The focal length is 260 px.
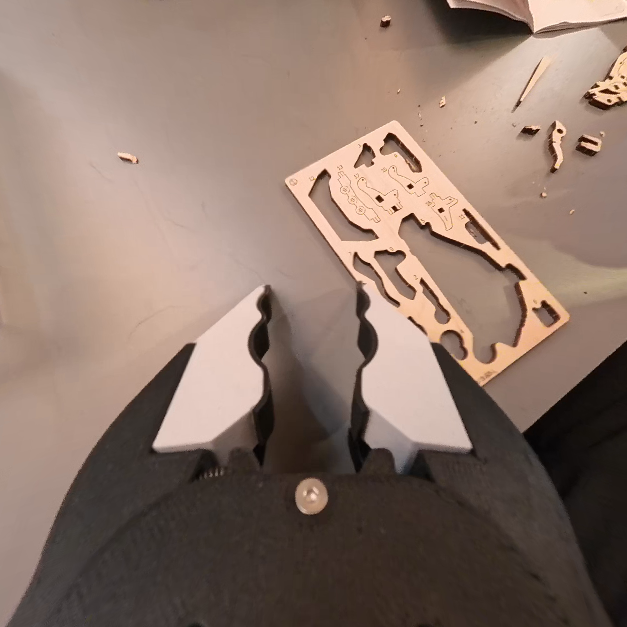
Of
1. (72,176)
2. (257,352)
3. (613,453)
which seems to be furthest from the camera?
(72,176)

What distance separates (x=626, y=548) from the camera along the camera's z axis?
133 mm

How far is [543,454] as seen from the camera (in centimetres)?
14.3

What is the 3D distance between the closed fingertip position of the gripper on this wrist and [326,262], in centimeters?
1.9

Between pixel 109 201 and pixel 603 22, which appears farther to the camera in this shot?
pixel 603 22

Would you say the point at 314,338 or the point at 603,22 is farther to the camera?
the point at 603,22

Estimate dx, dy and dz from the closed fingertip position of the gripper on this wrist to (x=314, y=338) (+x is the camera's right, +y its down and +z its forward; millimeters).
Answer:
(1, 29, -2)

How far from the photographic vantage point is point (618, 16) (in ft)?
0.701

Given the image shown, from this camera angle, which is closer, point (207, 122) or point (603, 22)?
point (207, 122)

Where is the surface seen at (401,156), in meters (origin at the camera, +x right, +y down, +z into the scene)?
(0.060, -0.107, 0.179)

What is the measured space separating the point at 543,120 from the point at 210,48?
0.821ft

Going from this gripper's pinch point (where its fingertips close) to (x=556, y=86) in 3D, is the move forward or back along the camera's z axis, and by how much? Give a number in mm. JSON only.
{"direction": "forward", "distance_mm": 46}

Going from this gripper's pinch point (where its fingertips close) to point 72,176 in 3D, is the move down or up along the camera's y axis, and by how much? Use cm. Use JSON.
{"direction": "up", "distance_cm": 7.2}

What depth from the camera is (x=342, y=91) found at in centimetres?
19.1

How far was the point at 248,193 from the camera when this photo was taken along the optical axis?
0.557 ft

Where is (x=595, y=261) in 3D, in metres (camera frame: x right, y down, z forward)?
(0.177, -0.033, 0.165)

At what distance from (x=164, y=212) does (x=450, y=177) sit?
18.8cm

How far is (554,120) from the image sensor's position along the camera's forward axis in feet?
0.611

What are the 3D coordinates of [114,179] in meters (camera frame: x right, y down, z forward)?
(-0.128, -0.086, 0.169)

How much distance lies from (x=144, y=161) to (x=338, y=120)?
134mm

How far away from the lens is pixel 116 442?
0.203 ft

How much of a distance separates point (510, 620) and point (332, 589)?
25mm

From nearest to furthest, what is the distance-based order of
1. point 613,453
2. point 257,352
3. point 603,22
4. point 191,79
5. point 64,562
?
1. point 64,562
2. point 257,352
3. point 613,453
4. point 191,79
5. point 603,22

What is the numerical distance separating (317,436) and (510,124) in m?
0.248

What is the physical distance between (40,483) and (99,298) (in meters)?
0.095

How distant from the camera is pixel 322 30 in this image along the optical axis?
20.5 centimetres

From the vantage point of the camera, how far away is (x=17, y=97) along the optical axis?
0.594ft
